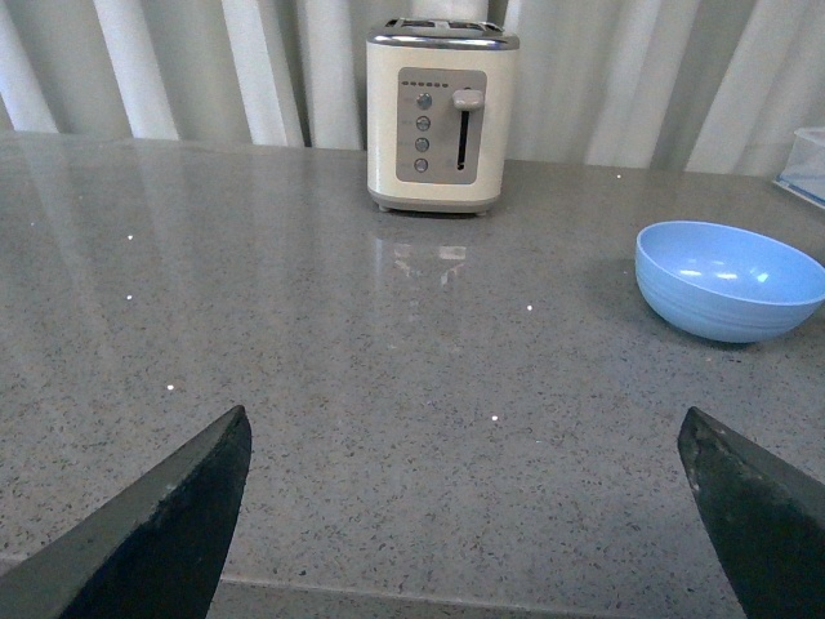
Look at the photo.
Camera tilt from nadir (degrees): 59
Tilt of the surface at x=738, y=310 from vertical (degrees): 14
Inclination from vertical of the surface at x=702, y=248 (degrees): 22
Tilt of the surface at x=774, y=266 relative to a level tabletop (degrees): 67
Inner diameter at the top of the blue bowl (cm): 12.8
